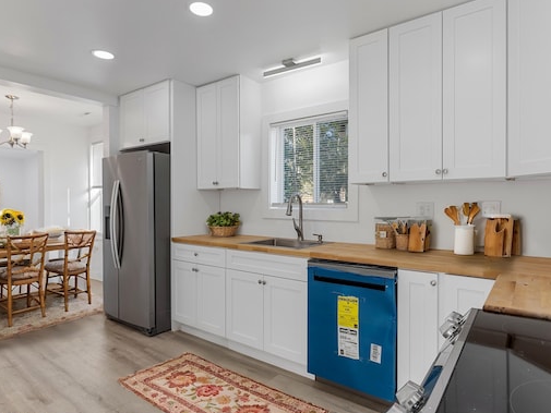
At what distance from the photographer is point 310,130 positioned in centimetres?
331

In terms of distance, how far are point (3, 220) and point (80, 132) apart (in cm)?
237

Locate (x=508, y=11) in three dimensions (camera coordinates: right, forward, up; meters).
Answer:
(1.34, 1.95, 1.12)

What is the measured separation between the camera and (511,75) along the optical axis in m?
1.93

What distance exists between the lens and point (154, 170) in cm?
352

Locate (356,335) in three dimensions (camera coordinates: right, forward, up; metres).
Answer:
(0.50, 2.15, -0.80)

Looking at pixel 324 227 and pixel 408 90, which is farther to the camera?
pixel 324 227

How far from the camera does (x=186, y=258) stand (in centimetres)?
343

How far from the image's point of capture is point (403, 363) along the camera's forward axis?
6.58 ft

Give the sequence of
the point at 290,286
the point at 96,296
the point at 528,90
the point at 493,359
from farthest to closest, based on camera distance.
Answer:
the point at 96,296 > the point at 290,286 > the point at 528,90 > the point at 493,359

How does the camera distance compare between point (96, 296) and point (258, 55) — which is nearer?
point (258, 55)

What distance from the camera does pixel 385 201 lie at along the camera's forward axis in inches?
109

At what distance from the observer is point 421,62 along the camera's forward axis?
2.26 metres

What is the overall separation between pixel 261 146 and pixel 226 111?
48 cm

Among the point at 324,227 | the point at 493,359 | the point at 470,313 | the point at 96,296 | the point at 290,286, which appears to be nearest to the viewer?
the point at 493,359

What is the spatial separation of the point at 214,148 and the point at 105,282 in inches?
75.6

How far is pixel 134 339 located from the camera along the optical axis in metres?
3.37

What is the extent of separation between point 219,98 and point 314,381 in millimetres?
2702

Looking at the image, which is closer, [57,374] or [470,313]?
[470,313]

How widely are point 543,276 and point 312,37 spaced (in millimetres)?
2120

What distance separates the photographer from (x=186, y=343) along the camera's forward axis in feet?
10.7

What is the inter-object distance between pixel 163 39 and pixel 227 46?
477mm

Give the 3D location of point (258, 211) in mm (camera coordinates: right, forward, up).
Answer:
(-175, 3658, -57)
